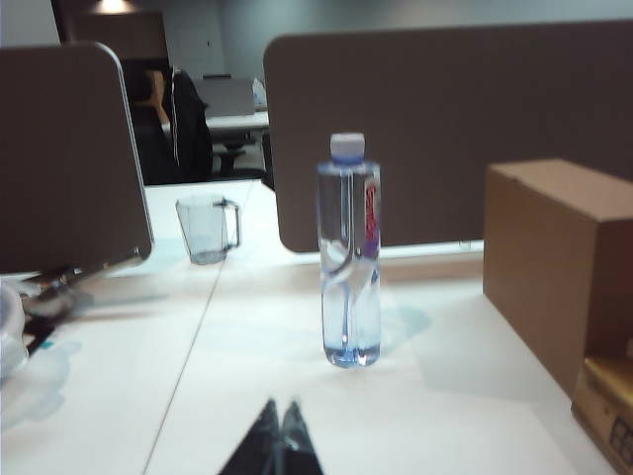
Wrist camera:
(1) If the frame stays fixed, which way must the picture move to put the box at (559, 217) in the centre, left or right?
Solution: left
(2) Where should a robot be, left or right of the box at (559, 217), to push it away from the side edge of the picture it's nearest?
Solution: right
